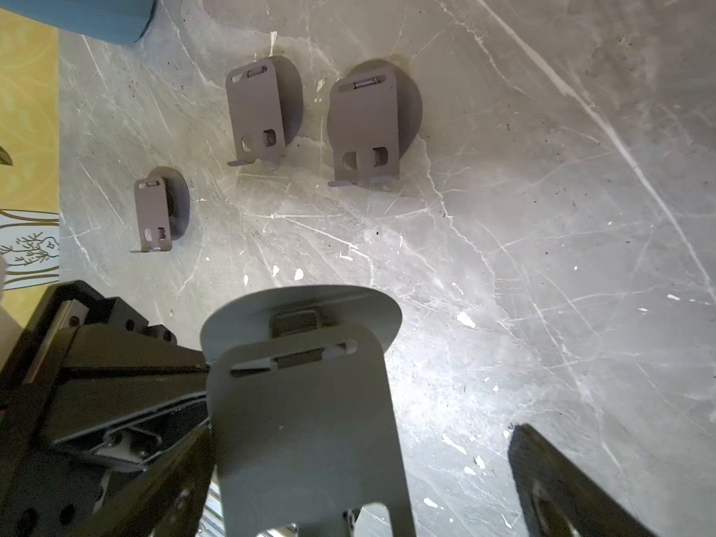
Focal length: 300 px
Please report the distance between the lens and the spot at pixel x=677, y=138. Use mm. 192 mm.
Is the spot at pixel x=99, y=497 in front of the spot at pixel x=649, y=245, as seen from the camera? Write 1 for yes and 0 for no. 1
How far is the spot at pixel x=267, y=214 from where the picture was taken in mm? 318 mm.
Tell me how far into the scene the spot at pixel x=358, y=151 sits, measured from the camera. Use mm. 254 mm.
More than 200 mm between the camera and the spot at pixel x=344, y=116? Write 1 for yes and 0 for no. 1
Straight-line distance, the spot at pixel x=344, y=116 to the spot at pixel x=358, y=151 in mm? 30 mm.
